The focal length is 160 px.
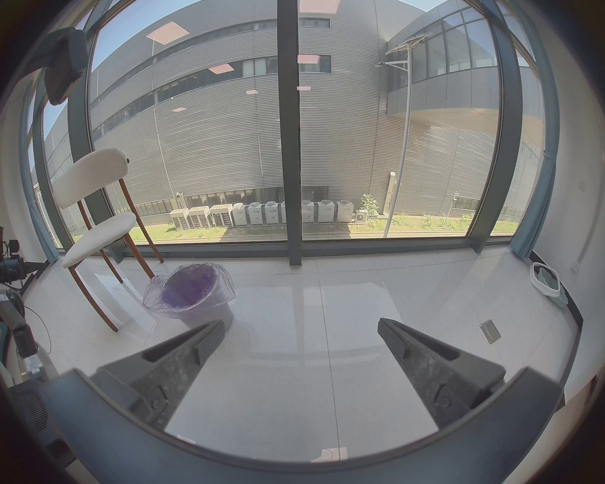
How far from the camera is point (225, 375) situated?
1.367ft

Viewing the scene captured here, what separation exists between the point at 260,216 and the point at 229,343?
0.638m

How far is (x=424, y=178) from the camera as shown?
0.736 meters

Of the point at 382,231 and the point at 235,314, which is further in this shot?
the point at 382,231

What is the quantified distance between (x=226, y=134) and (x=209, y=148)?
11.7 cm

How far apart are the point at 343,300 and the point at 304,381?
0.358 metres

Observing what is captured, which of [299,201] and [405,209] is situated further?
[405,209]

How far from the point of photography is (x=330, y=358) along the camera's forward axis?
1.566 ft

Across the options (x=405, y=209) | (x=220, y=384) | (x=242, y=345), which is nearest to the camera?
(x=220, y=384)

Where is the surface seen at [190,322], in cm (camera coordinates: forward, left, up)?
(41.9, 34.8, -24.9)

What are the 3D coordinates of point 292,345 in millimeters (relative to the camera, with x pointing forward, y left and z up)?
(518, 32, -361)

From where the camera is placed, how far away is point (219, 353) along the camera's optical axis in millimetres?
477

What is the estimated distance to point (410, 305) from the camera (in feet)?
2.023

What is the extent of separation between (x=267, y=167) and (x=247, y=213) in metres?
0.273

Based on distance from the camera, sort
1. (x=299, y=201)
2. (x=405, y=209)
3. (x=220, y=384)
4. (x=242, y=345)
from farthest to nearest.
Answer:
(x=405, y=209), (x=299, y=201), (x=242, y=345), (x=220, y=384)

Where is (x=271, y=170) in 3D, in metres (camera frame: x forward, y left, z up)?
(0.744, 0.150, 0.354)

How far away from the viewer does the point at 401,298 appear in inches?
25.58

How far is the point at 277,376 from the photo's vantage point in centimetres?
43.0

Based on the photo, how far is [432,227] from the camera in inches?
35.71

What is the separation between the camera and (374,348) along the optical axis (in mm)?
489

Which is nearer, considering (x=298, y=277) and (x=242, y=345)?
(x=242, y=345)

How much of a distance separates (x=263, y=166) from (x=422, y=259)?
3.423 feet

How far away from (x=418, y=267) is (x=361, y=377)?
683 mm
